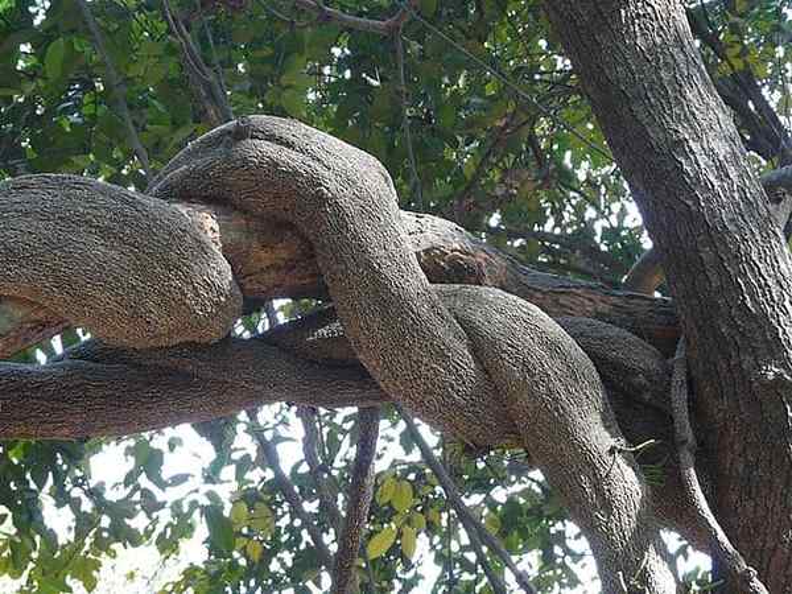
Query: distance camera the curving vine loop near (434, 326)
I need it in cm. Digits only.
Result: 196
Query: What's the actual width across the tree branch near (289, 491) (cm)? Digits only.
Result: 2
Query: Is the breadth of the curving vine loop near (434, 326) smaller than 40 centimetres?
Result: Yep.
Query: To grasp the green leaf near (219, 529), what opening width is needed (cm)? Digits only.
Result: 4
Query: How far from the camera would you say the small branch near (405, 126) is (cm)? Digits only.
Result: 277
